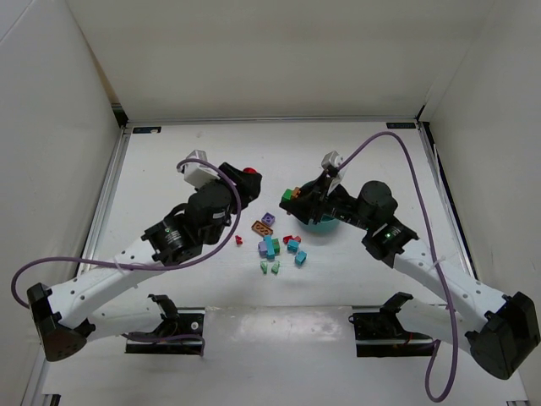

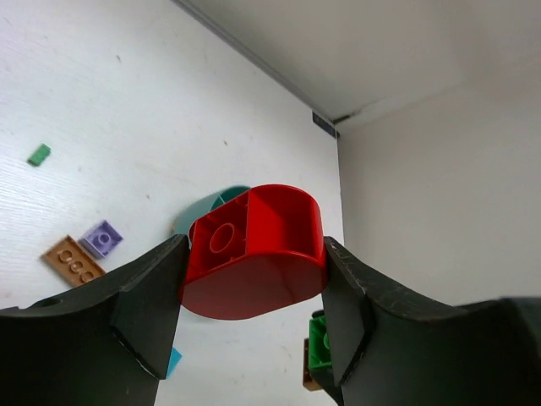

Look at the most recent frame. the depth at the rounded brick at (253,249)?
Along the camera's viewing axis, the rounded brick at (253,249) is 11.0 centimeters out.
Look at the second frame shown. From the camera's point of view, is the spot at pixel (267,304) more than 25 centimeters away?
No.
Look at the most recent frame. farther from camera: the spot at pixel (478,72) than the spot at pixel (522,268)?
Yes.
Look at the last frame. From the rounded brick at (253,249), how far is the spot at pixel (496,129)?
The distance from the rounded brick at (253,249) to the spot at pixel (496,129) is 80.5 centimeters.
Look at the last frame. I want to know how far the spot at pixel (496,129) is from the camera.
Relative to the camera, the spot at pixel (496,129) sits at a depth of 71.0 centimeters.
